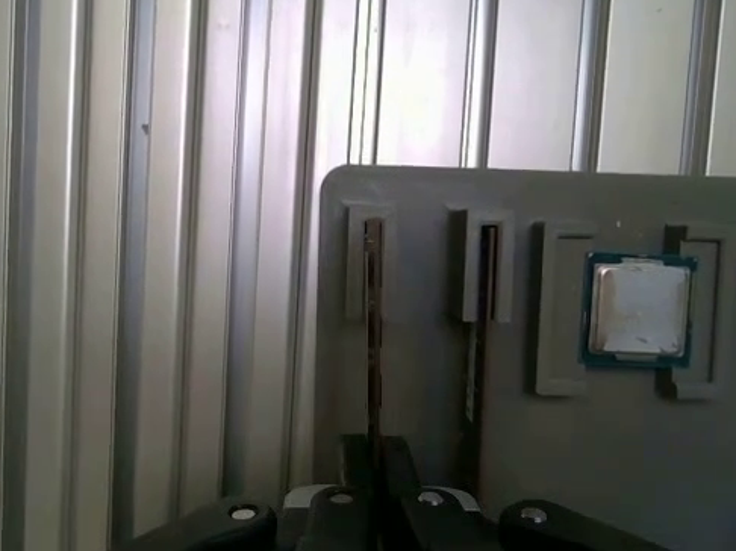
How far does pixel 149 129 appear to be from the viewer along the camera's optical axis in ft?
0.668

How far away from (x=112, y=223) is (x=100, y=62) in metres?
0.056

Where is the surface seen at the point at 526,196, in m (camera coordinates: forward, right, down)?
(0.207, 0.054, -0.027)

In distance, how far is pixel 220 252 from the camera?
208 mm

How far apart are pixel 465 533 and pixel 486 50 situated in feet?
0.543

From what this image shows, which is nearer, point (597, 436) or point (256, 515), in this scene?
point (256, 515)

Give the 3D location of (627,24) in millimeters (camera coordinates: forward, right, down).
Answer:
(213, 91, -88)

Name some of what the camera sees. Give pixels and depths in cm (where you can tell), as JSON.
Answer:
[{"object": "ram", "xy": [373, 326]}, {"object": "grey holder", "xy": [601, 507], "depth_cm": 21.7}]

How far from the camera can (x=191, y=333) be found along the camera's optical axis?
0.687 feet

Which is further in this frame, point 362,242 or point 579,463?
point 579,463

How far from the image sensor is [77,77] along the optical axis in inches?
7.90

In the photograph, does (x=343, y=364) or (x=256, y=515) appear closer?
(x=256, y=515)

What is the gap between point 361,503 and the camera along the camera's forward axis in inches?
4.62

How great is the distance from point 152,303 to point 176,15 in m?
0.101

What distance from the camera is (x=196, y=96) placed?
8.05 inches

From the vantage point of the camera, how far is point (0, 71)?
0.651 feet

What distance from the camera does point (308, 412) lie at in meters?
0.213

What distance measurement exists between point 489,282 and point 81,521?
0.169 metres
